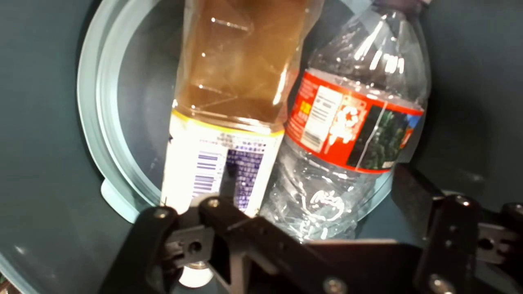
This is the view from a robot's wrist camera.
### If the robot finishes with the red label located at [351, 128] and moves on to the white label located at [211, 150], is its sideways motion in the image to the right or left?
left

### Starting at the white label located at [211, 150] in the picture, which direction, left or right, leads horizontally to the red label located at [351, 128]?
right

